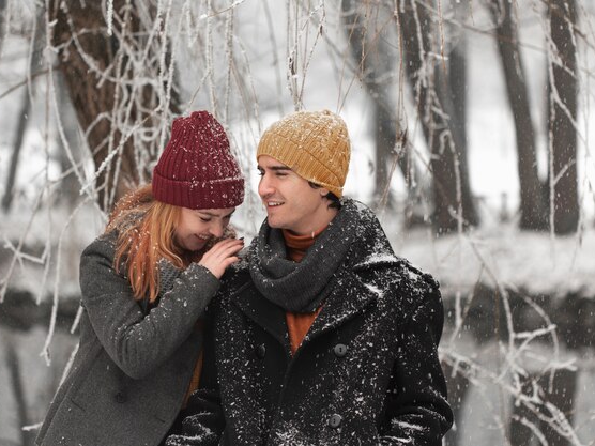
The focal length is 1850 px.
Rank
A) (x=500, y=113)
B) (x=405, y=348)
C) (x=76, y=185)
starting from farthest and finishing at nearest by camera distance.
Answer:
(x=76, y=185), (x=500, y=113), (x=405, y=348)

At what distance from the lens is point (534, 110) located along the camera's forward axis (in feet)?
30.1

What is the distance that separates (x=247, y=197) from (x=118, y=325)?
203 centimetres

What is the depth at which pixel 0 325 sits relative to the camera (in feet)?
44.9

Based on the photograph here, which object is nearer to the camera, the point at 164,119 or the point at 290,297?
the point at 290,297

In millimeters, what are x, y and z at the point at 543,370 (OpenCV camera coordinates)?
(1150, 692, 8687)

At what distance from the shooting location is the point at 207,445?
3991mm

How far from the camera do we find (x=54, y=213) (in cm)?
1173

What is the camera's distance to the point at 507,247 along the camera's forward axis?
30.3 feet

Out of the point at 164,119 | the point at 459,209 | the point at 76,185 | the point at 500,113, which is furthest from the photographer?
the point at 76,185

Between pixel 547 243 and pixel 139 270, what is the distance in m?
5.50

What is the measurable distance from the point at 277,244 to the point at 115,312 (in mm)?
375

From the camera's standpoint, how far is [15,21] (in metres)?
8.00

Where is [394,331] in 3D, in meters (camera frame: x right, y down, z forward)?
(0.20, 0.22, 3.76)

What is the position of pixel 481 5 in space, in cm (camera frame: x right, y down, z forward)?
(82, -97, 830)

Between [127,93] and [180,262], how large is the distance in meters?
2.32

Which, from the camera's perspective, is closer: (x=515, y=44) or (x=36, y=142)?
(x=515, y=44)

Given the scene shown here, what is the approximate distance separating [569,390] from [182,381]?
576 cm

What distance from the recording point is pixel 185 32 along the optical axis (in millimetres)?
5467

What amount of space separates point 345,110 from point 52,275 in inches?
201

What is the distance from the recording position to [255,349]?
3.97m

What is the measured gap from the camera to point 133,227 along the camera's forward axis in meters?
4.15

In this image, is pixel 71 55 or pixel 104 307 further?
pixel 71 55
